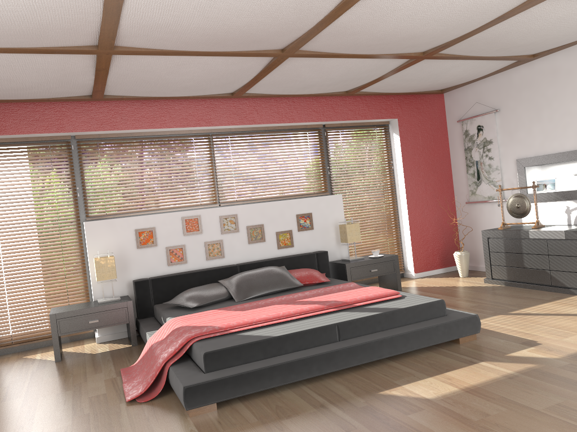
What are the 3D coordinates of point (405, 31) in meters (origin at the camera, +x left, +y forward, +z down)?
(-0.87, 3.69, -1.36)

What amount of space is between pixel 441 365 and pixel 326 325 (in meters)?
0.78

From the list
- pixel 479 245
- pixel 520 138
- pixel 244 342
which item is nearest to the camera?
pixel 244 342

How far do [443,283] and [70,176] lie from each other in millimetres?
4335

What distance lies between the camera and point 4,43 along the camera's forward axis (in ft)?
10.3

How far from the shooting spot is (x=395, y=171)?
6.66 m

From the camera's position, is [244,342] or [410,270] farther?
[410,270]

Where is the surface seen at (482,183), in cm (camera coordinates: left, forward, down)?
(-246, 632, -42)

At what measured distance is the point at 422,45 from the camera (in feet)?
13.8

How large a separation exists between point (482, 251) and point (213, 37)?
464cm

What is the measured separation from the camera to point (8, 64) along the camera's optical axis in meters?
3.52

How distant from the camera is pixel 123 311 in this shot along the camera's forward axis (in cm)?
460

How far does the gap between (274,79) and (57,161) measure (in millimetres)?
2353

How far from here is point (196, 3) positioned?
2.83 m

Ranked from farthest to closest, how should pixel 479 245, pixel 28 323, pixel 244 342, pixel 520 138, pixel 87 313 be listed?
1. pixel 479 245
2. pixel 520 138
3. pixel 28 323
4. pixel 87 313
5. pixel 244 342

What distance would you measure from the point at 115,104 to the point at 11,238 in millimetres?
1670

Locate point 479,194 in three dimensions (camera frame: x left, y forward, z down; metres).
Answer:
(-2.45, 6.39, -0.27)

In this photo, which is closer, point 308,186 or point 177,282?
point 177,282

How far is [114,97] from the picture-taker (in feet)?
15.9

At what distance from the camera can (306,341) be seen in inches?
129

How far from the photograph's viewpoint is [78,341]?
5.07 metres

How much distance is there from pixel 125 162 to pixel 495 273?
167 inches

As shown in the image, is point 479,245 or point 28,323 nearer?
point 28,323
